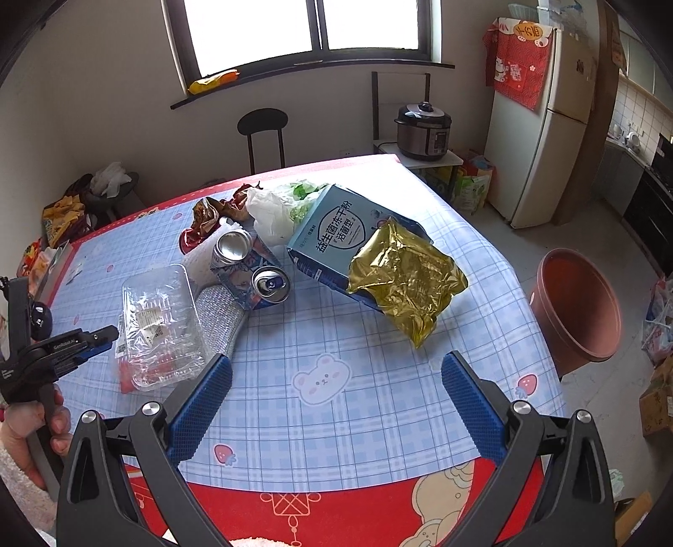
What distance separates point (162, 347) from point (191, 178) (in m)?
1.289

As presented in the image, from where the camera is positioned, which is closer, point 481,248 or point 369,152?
point 481,248

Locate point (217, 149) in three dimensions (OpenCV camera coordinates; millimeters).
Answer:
(-628, -697, 1151)

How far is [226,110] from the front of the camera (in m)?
1.008

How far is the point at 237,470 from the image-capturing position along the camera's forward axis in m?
0.217

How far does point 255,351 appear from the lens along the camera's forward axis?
0.312 m

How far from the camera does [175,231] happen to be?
0.499 metres

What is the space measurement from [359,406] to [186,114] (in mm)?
1414

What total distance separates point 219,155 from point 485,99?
68.07 inches

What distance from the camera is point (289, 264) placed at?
397mm

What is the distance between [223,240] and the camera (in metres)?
0.336

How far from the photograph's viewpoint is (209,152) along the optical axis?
1150mm

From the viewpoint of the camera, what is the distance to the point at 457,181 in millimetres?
1352

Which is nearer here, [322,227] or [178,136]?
[322,227]

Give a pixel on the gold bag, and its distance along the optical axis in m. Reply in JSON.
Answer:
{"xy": [406, 276], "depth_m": 0.296}

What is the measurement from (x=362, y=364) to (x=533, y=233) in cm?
178.5

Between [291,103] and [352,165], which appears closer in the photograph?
[352,165]

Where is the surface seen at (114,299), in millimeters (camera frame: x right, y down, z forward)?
(-459, 41, 392)
